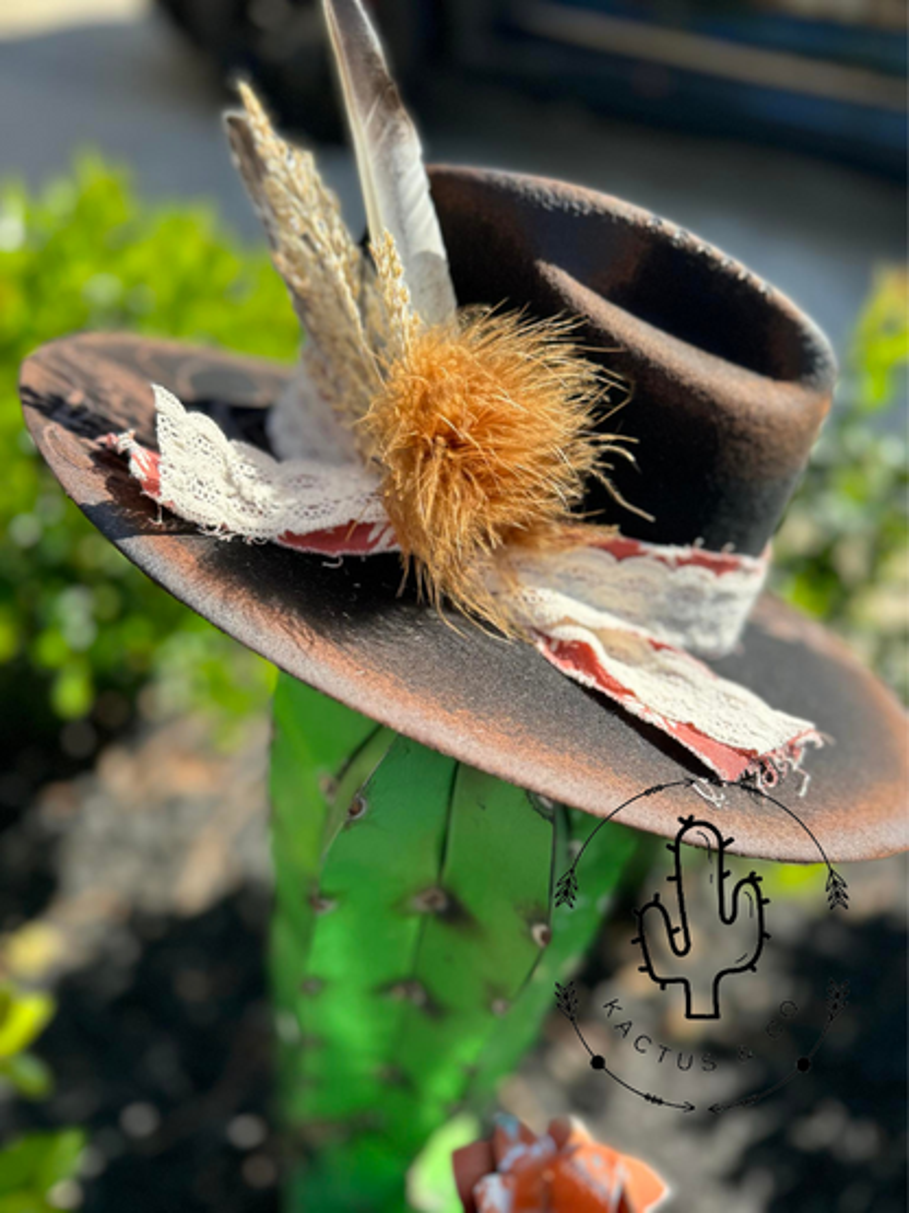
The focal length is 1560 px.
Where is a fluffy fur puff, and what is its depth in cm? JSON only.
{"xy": [483, 449], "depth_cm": 52.9}
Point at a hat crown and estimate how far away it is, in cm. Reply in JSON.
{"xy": [663, 344], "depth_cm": 56.1}
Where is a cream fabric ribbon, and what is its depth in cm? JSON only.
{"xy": [556, 593], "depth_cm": 57.0}
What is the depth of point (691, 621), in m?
0.60
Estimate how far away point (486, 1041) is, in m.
0.66
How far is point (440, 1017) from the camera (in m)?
0.66
